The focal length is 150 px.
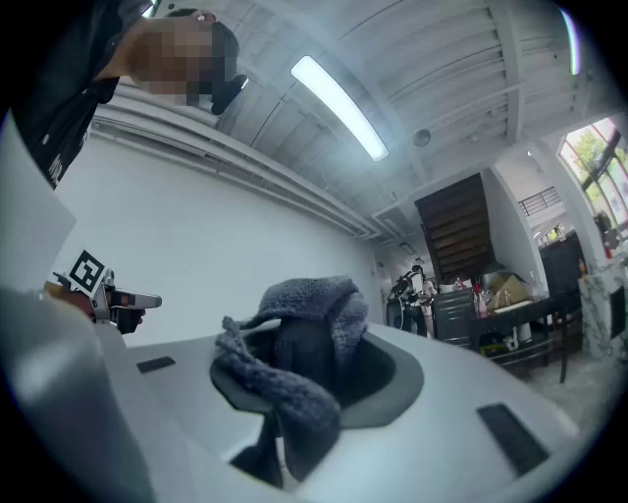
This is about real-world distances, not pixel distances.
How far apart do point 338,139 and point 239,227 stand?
146.3cm

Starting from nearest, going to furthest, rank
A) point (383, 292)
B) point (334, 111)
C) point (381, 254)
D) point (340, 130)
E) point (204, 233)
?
point (334, 111), point (204, 233), point (340, 130), point (383, 292), point (381, 254)

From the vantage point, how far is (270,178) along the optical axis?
150.7 cm

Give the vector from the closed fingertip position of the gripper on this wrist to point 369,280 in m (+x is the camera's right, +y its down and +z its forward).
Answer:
(1.061, 0.628, 2.881)

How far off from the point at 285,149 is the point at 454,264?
4.011 meters

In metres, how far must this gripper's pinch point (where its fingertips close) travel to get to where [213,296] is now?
1.378

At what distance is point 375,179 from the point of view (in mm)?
2025

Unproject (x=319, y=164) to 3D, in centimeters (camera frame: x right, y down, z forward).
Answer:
(0.0, -109.0, 177.7)

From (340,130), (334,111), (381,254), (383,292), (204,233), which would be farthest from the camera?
(381,254)

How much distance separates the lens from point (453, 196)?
1.954m

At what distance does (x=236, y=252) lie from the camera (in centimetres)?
135.0

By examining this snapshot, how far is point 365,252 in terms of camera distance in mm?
3233

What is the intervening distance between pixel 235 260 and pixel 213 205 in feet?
2.032

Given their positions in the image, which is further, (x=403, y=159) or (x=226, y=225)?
(x=403, y=159)

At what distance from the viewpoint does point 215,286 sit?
1118 millimetres

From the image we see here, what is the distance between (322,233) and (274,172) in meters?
1.159

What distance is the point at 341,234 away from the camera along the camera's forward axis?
2.778 metres

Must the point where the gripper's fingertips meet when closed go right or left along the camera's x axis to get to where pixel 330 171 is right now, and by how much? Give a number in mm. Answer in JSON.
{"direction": "right", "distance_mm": 155}

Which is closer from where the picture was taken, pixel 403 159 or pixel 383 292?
pixel 403 159

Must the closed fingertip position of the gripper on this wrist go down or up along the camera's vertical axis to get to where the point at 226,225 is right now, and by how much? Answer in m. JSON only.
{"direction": "up", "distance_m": 0.283}

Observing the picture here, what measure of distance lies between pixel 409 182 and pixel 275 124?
2075 millimetres

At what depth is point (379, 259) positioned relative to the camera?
3.662 meters

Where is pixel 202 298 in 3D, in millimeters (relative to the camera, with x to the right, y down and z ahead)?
(-975, 418, 1012)

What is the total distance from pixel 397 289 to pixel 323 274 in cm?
107.9

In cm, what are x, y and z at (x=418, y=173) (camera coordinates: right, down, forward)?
(134.4, -101.5, 166.2)

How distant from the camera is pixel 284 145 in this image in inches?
59.02
